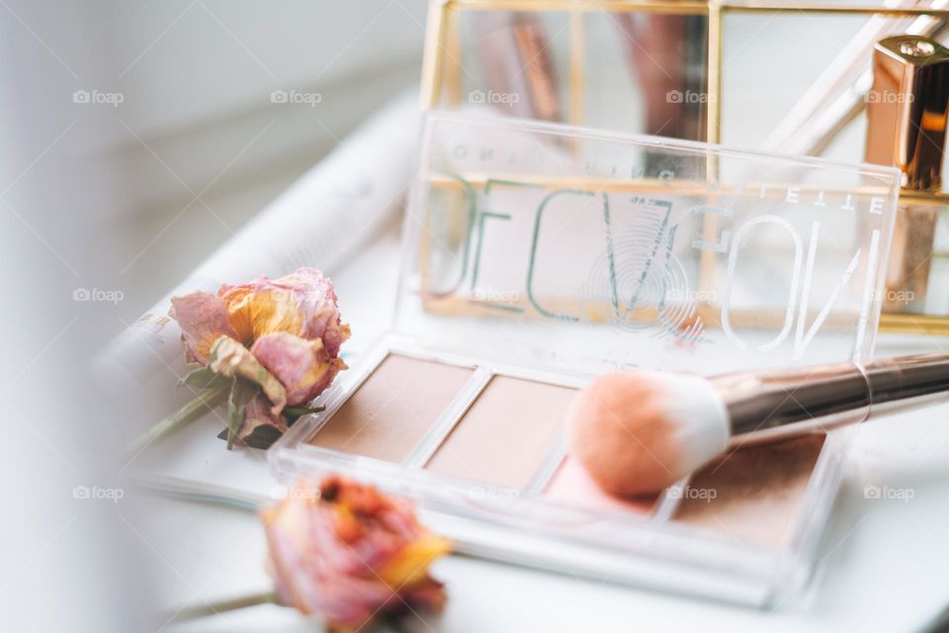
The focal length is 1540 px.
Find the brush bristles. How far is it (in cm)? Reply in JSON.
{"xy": [647, 429], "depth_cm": 34.0}
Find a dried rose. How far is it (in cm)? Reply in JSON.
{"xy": [265, 345], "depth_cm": 37.7}
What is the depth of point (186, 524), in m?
0.363
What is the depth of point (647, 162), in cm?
41.5
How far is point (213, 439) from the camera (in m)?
0.392
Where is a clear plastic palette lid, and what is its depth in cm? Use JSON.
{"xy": [641, 247], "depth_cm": 41.6}
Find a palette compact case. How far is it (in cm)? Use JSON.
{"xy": [585, 311], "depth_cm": 42.7}
